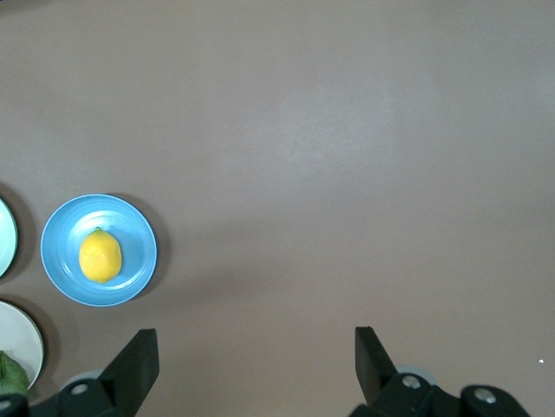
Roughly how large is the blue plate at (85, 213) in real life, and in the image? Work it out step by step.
Physical size ~ 19.9 cm
Edges: (41, 250), (156, 250)
Size in pixels = 156 - 41 = 115 px
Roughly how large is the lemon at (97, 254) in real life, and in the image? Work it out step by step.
Physical size ~ 7.8 cm
Edges: (83, 240), (117, 274)
Size in pixels = sqrt((117 - 83)**2 + (274 - 240)**2) = 48 px
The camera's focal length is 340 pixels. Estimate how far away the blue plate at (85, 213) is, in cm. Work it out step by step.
Distance = focal length * physical size / size in pixels = 340 * 19.9 / 115 = 58.8 cm
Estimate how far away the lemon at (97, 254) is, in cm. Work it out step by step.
Distance = focal length * physical size / size in pixels = 340 * 7.8 / 48 = 55.2 cm
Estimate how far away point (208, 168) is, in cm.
59.5
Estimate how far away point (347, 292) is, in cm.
62.4
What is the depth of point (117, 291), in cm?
60.0
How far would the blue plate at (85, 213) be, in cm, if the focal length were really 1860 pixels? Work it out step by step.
Distance = focal length * physical size / size in pixels = 1860 * 19.9 / 115 = 321.9 cm
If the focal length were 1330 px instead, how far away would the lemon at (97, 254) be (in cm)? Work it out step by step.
Distance = focal length * physical size / size in pixels = 1330 * 7.8 / 48 = 216.1 cm
